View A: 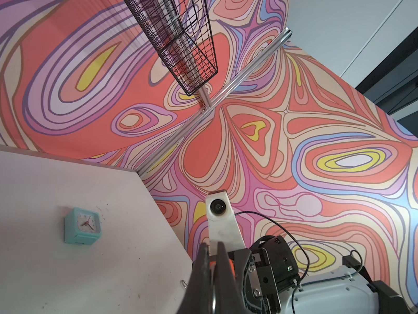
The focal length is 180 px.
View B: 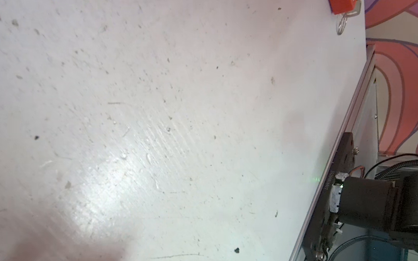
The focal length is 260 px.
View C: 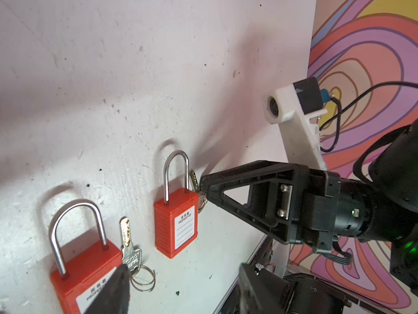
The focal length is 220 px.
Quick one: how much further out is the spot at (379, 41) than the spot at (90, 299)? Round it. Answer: 13 inches.
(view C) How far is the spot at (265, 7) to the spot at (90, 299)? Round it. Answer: 13 inches.
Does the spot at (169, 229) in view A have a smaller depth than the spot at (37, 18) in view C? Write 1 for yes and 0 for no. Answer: 0
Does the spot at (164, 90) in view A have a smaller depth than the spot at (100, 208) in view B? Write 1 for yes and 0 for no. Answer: 0
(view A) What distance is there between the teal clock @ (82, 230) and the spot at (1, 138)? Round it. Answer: 10 inches.
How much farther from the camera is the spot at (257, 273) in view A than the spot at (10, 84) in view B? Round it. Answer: 5 inches.
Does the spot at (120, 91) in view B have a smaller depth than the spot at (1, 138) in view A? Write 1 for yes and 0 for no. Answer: 1
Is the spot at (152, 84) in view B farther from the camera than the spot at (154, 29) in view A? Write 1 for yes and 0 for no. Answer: 0
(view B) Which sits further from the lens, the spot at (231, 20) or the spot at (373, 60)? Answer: The spot at (373, 60).
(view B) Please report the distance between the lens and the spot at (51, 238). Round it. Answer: 4 inches.
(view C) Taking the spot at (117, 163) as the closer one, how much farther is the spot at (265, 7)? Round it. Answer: 5 inches.
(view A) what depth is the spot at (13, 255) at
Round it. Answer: 11 inches.
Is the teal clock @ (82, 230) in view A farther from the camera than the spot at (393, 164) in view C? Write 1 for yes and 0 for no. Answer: 1
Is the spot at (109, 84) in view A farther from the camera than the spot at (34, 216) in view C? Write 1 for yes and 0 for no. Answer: 1
